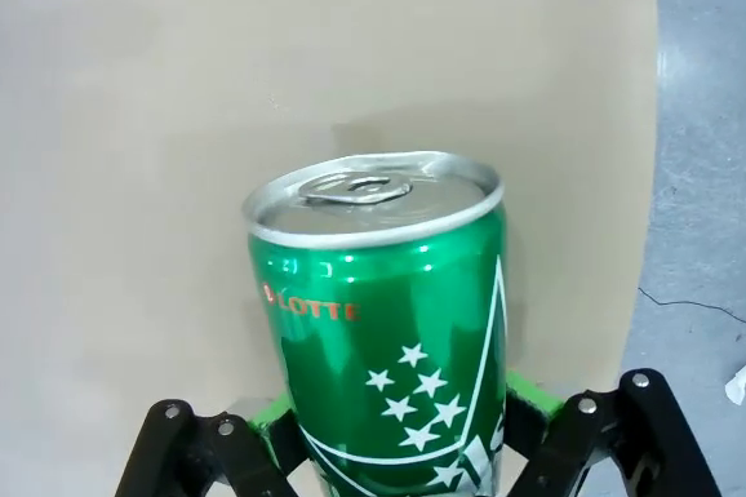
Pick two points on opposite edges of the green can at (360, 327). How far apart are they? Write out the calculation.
Real size ≈ 5.1 cm
Endpoints: (271, 329), (505, 324)
Size in the image = √((505 - 271)² + (329 - 324)²) = 234 px
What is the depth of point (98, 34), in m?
0.120
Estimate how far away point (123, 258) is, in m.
0.154
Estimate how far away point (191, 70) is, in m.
0.126
